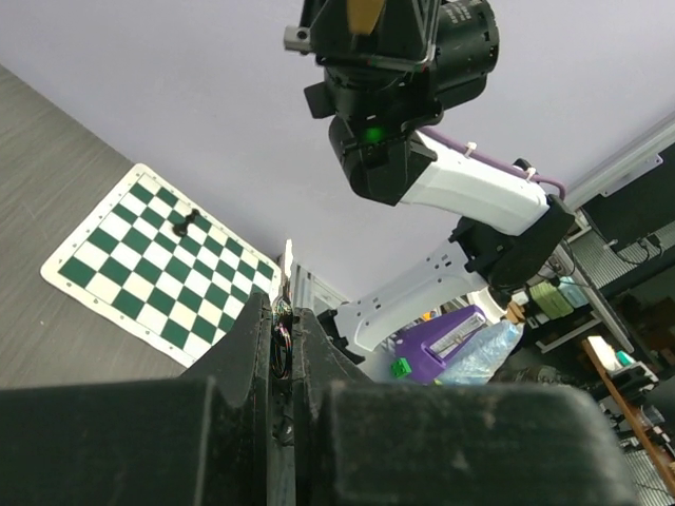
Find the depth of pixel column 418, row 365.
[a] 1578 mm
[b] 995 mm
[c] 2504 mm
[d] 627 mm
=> b
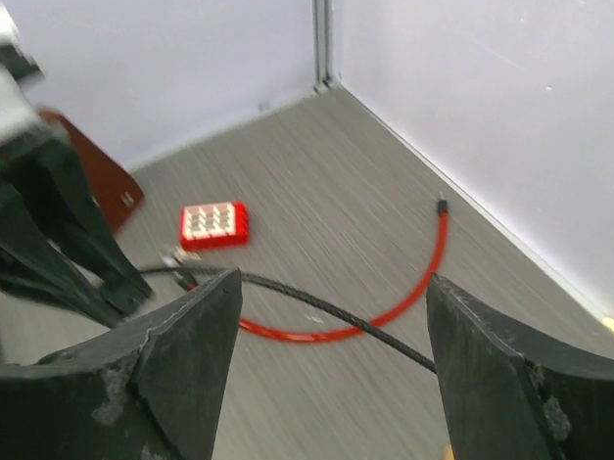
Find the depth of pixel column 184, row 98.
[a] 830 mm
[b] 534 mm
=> a
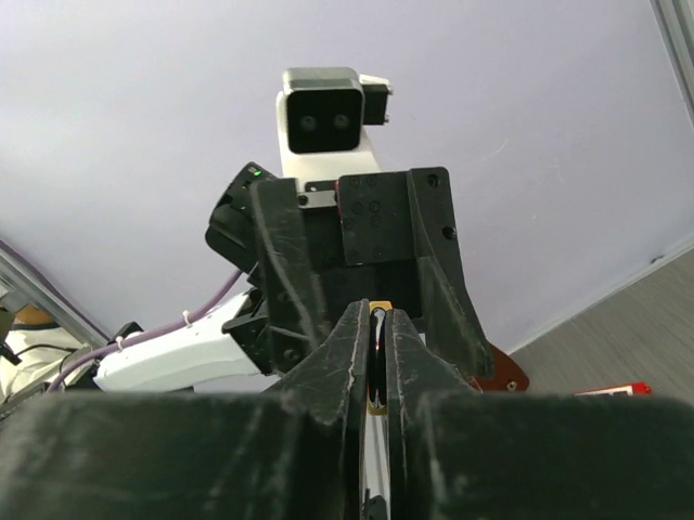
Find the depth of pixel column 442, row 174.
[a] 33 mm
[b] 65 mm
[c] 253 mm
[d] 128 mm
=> c
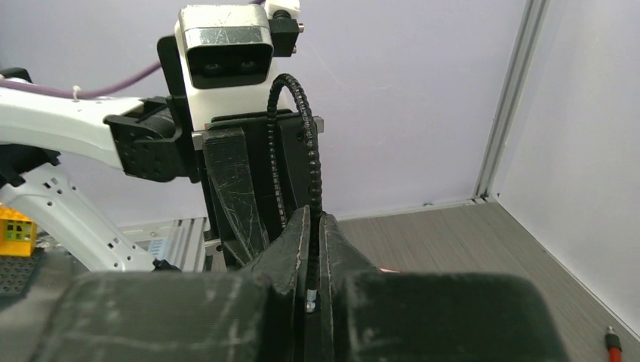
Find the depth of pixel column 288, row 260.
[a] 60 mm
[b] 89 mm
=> b
